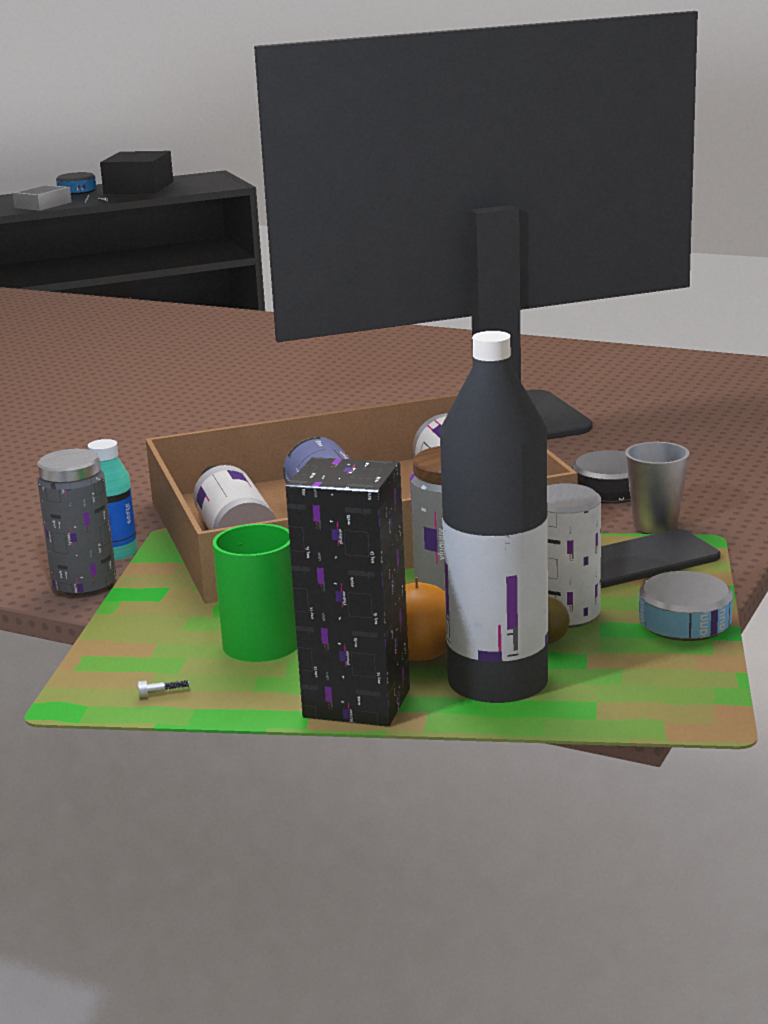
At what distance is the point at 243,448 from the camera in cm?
182.0

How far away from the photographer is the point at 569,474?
162.3 centimetres

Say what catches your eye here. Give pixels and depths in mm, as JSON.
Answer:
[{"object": "box", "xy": [349, 589], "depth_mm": 1270}, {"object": "can", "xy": [604, 475], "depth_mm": 1736}]

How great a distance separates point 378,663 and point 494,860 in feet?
3.928

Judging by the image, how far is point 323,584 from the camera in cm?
127.5

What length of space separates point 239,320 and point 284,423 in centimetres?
75.3

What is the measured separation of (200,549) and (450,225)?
59.2 cm

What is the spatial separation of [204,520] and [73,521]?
0.170 metres

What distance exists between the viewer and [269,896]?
2342 mm

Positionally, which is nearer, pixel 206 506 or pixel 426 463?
pixel 426 463

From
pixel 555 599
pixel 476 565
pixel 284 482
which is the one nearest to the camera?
pixel 476 565

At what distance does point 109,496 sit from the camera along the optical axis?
1.637 meters

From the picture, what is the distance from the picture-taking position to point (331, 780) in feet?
8.638

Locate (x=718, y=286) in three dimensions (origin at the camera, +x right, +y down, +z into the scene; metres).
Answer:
(1.175, -0.792, 5.514)

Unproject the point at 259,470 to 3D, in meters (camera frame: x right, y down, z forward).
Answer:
(-0.146, -0.049, 1.836)

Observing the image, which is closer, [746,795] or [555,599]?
[555,599]

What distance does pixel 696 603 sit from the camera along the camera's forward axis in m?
1.421

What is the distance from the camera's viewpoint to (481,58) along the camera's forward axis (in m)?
1.836
